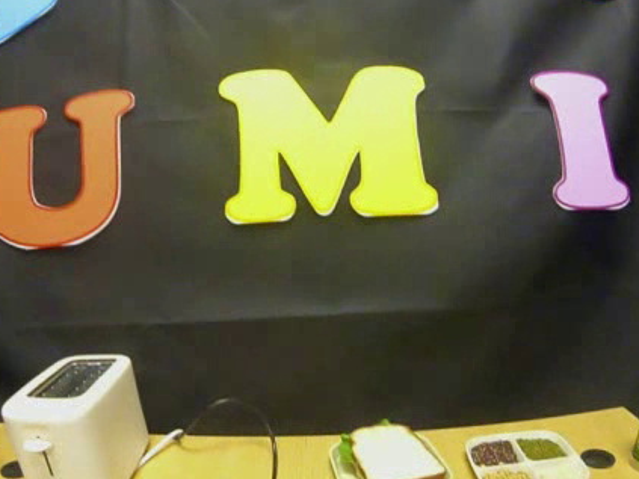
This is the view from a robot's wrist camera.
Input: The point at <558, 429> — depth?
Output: 60.7cm.
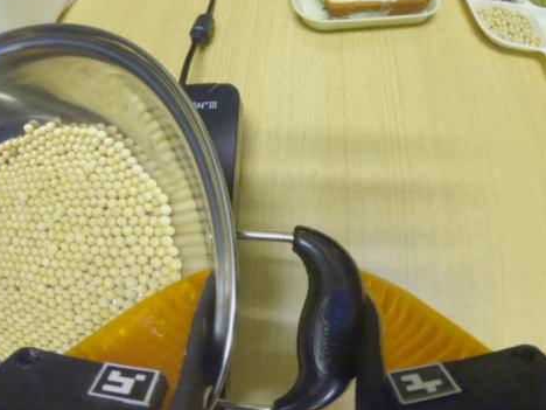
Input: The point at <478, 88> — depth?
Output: 28.4cm.
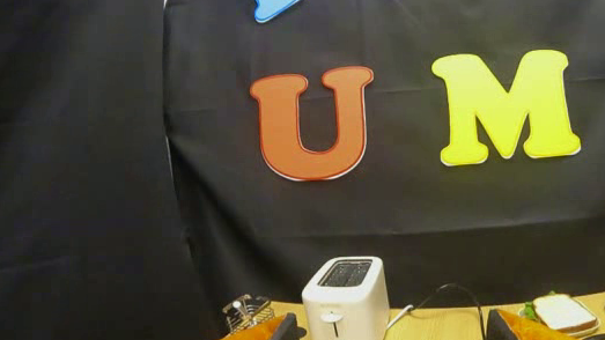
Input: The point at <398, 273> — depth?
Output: 83.1cm.
